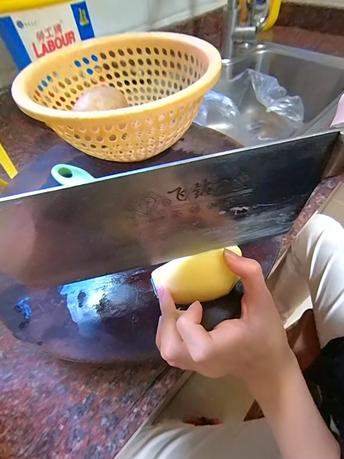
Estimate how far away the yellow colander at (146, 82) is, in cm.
31.8
